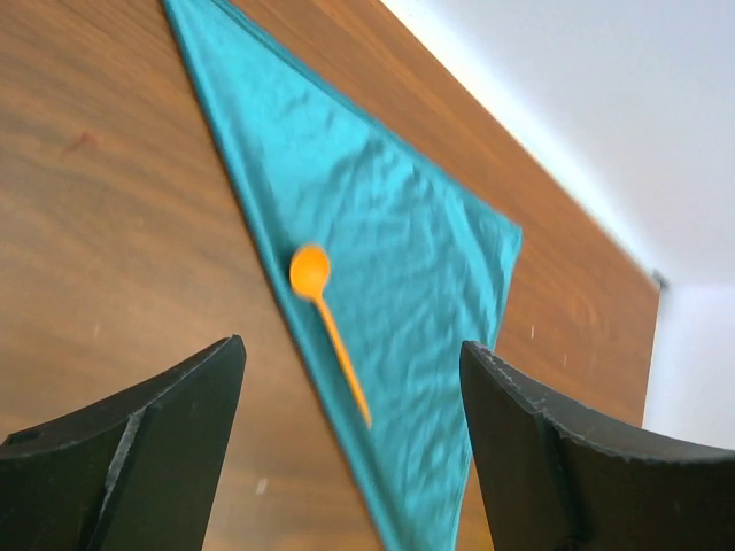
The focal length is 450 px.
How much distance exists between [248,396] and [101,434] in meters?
0.29

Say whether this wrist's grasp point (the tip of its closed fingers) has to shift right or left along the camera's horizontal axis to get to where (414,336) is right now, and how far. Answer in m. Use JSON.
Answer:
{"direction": "right", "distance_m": 0.048}

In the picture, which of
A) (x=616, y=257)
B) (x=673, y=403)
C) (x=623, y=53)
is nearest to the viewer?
(x=623, y=53)

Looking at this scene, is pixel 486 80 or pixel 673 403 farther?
pixel 673 403

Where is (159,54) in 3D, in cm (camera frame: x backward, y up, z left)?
(-33.0, 16.7, 16.1)

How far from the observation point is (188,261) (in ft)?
1.09

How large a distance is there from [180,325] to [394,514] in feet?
0.88

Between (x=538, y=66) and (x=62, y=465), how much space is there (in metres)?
0.58

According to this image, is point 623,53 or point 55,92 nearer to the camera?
point 55,92

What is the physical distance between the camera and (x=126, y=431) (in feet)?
0.26

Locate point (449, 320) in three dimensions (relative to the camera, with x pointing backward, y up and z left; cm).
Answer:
(-49.0, -4.5, -8.2)

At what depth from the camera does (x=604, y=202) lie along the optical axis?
695mm

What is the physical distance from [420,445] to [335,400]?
118mm

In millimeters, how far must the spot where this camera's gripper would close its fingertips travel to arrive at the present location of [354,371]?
270

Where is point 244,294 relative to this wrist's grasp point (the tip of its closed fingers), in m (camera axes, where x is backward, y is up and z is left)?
(-0.209, 0.012, 0.096)

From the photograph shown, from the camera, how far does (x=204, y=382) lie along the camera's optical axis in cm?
11.4

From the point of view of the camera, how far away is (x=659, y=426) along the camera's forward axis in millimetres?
784

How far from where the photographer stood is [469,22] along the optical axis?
492 millimetres

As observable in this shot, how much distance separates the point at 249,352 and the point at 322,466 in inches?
4.77

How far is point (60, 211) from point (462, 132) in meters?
0.41

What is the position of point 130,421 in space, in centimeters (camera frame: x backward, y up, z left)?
(-8.2, -2.6, 4.5)

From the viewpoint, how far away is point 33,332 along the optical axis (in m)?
0.28

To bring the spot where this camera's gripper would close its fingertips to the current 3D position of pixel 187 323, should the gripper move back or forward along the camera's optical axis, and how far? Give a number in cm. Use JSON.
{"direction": "forward", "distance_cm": 18.2}

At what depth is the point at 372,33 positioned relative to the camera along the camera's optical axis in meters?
0.45

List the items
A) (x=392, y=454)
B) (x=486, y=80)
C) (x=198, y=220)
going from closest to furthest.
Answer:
(x=198, y=220)
(x=392, y=454)
(x=486, y=80)

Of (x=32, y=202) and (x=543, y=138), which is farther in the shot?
(x=543, y=138)

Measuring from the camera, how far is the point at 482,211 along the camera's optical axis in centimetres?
53.2
